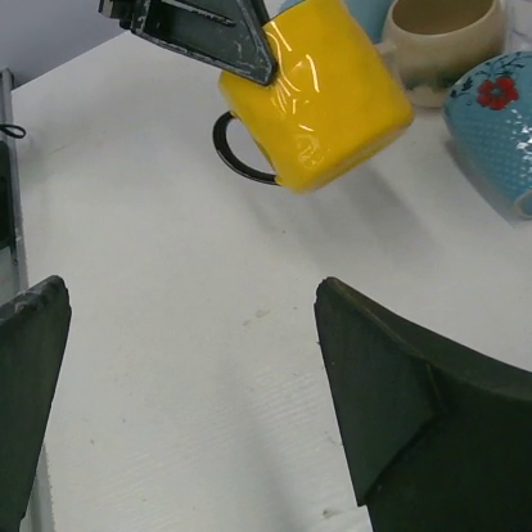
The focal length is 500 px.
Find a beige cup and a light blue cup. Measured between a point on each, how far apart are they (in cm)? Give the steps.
Beige cup: pixel (461, 12), depth ≈ 44.4 cm
Light blue cup: pixel (513, 121), depth ≈ 34.6 cm
Gap in the image plane ≈ 12.0 cm
Depth gap = 44.4 - 34.6 = 9.8 cm
Distance = sqrt(gap in the image plane^2 + depth gap^2) = sqrt(12.0^2 + 9.8^2) = 15.5 cm
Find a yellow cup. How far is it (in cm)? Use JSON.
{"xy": [333, 107], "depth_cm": 25.9}
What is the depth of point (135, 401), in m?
0.395
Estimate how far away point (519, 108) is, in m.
0.346
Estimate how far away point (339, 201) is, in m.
0.444
